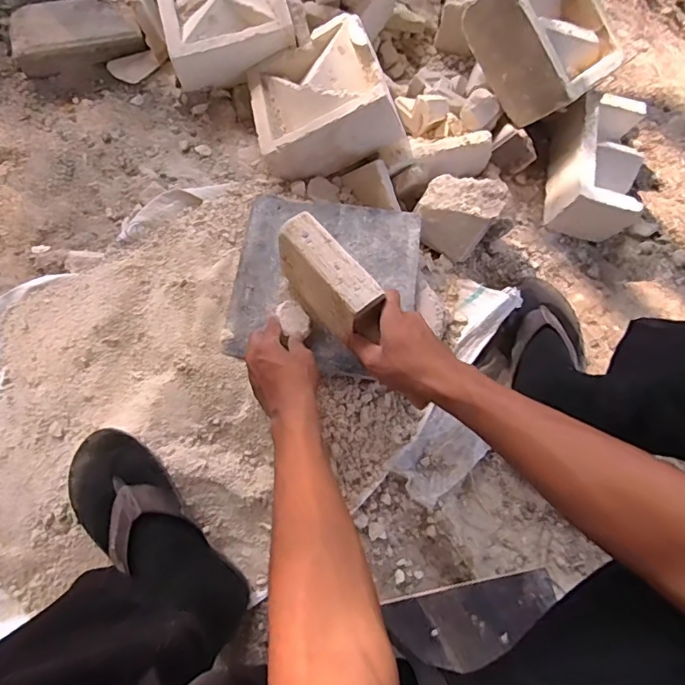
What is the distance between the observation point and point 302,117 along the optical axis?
2.475 feet

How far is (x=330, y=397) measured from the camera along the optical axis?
2.160 feet

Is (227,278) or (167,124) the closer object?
(227,278)

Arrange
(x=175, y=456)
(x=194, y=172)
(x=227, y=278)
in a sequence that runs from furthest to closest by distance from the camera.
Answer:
(x=194, y=172) → (x=227, y=278) → (x=175, y=456)

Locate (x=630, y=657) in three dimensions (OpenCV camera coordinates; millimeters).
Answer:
(193, 213, 381)

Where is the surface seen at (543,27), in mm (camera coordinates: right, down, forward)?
(286, -451, 713)

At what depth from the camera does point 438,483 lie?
68.9 centimetres

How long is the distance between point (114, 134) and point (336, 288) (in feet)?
1.711

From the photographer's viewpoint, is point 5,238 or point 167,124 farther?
point 167,124

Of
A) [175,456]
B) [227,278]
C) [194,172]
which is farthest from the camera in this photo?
[194,172]

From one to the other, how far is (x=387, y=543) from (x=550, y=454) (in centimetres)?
32.8

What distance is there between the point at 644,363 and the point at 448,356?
187 mm

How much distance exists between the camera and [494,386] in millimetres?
476

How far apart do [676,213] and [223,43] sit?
769 mm

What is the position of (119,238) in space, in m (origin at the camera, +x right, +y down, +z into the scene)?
(-0.329, -0.153, 0.706)

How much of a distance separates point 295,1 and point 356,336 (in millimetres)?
625

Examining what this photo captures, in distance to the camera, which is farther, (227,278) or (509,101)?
(509,101)

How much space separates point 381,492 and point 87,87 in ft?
2.637

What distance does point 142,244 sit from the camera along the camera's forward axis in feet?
2.315

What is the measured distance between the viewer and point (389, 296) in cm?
57.0

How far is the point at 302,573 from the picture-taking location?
0.350 metres

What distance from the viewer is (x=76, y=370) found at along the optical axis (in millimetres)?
626

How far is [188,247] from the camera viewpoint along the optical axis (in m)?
0.688
